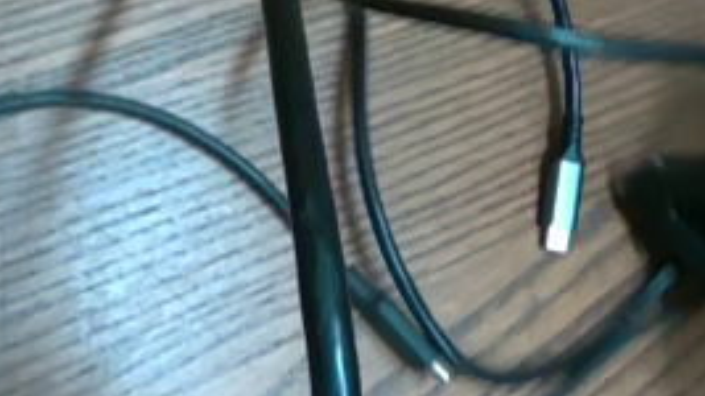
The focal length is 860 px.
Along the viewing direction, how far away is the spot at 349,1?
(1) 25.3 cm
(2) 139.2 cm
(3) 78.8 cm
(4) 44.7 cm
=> 1
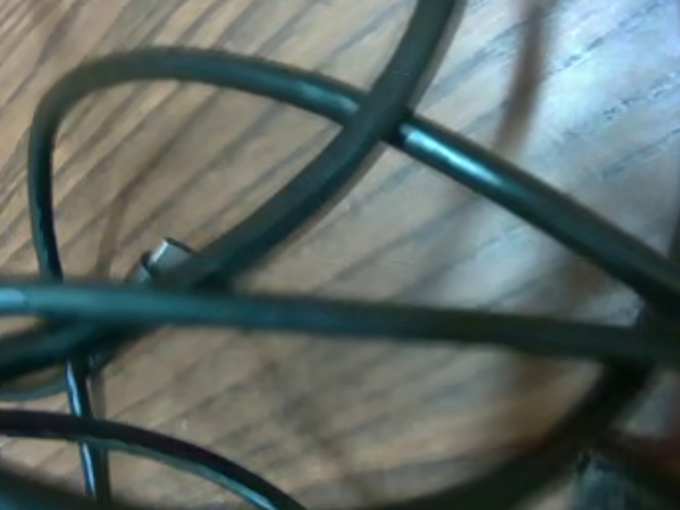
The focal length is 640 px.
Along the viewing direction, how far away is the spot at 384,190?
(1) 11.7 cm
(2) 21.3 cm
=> 1
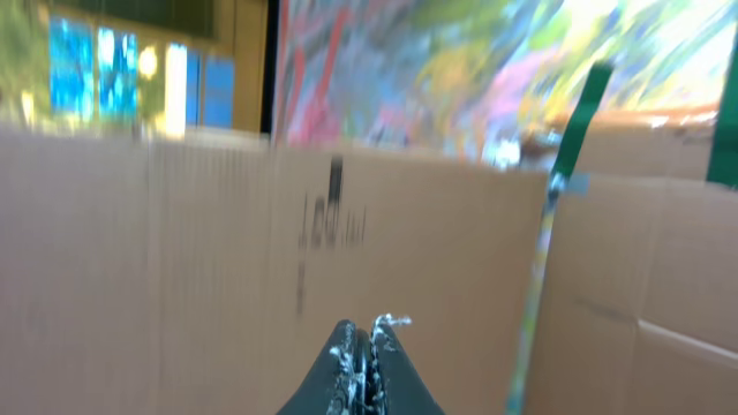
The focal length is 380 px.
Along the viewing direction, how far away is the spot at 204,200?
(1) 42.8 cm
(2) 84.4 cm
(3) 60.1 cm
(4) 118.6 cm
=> 1
